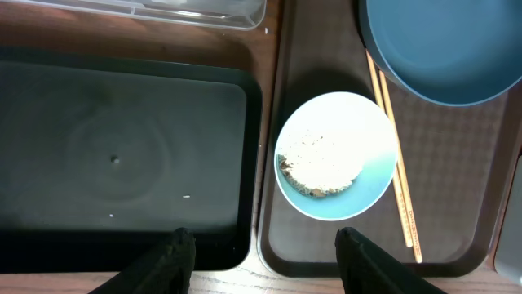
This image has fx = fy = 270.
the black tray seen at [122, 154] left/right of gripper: left
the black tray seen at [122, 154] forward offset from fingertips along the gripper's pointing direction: 16cm
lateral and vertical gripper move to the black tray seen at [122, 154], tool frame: left 14cm, down 5cm
